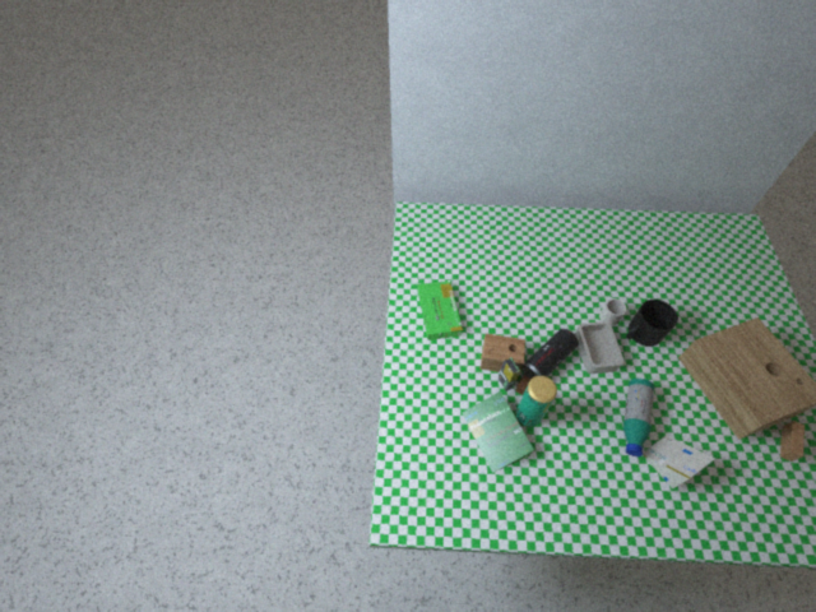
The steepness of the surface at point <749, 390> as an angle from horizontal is 0 deg.
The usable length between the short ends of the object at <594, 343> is 9.5cm.
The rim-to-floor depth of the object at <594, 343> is 2.7cm.
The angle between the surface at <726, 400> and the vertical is 0 deg.
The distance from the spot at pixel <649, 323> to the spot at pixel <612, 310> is 8.4cm.
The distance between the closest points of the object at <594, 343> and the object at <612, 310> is 1.9cm.
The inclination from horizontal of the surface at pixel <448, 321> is 0 deg.
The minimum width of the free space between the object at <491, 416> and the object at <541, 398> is 1.5cm.
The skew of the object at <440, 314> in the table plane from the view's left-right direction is 81 deg.
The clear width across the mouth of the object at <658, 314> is 7.7cm.
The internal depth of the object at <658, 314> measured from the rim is 7.0cm.
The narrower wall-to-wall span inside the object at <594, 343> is 6.1cm.
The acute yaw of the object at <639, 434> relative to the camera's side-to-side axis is 70 deg.
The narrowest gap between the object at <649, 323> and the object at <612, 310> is 2.1cm.
